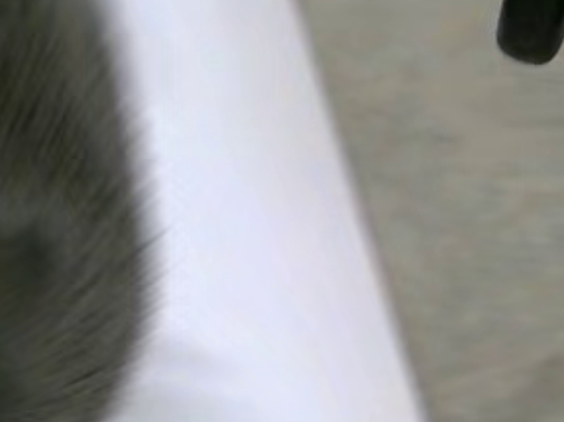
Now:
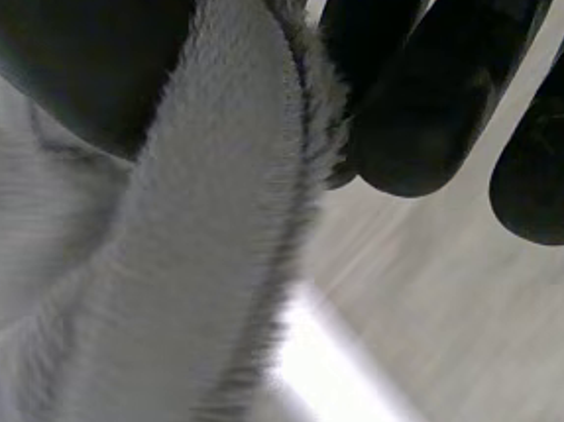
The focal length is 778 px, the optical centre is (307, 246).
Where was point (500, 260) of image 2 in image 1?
out of view
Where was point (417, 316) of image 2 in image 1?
out of view
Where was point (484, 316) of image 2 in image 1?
out of view
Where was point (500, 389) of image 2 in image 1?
out of view
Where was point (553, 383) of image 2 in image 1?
out of view
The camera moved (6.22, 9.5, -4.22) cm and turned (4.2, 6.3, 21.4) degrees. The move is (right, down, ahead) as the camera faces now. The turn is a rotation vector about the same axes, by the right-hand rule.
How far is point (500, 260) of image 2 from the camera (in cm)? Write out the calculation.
Same point in image 1: out of view, so can't triangulate
Depth ≈ 60.7 cm
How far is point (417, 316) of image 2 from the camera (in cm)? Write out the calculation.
Same point in image 1: out of view, so can't triangulate
Depth ≈ 63.6 cm
